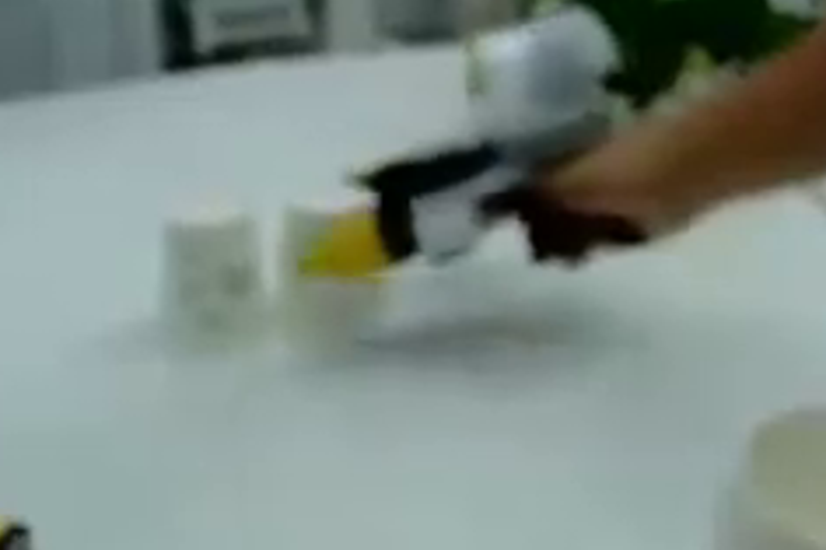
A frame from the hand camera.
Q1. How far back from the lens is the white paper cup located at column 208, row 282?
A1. 402 mm

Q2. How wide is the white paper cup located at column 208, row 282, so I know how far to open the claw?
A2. 56 mm

